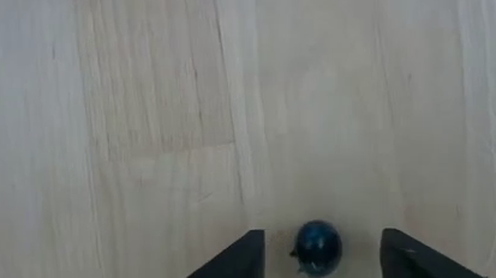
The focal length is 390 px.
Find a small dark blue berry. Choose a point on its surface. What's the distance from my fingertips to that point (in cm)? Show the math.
Where the fingertips would meet: at (314, 249), depth ≈ 11.0 cm
Small dark blue berry: at (316, 249), depth ≈ 11.1 cm
Forward = object depth - fingertip depth = 11.1 - 11.0 = 0.1 cm
Right of the fingertips ≈ 0.1 cm
Down from the fingertips ≈ 0.0 cm
Distance = √(forward² + right² + down²) = √(0.1² + 0.1² + 0.0²) = 0.1 cm
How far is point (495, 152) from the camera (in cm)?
11.7
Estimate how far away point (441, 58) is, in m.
0.12
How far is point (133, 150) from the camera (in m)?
0.12
